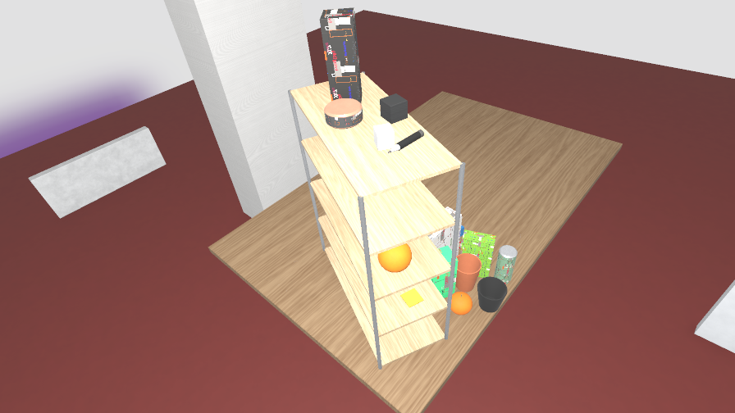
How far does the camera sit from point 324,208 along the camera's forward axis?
3.807 ft

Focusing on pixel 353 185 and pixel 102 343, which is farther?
pixel 102 343

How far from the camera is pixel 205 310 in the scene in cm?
239.6

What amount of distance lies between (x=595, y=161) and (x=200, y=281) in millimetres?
2293

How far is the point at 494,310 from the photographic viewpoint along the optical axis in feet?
3.973

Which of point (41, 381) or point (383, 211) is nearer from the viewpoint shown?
point (383, 211)

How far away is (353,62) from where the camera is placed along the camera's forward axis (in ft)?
2.929

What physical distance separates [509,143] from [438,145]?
1197 millimetres

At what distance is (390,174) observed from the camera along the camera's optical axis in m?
0.755

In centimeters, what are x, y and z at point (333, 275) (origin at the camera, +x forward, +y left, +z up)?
(137.2, 11.5, -23.5)

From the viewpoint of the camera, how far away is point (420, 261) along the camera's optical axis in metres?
0.985

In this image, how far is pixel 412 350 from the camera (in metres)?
1.139

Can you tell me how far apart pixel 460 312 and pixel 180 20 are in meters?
1.964

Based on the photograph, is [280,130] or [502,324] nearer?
[502,324]

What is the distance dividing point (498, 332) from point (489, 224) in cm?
91.4

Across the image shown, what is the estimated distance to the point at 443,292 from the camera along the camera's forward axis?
1.250 meters

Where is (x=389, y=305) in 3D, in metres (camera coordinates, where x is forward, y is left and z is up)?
(1.078, -0.058, -0.263)

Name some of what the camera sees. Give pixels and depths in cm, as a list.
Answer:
- cup (491, 292): 124.6 cm
- block (384, 136): 79.7 cm
- can (344, 113): 87.1 cm
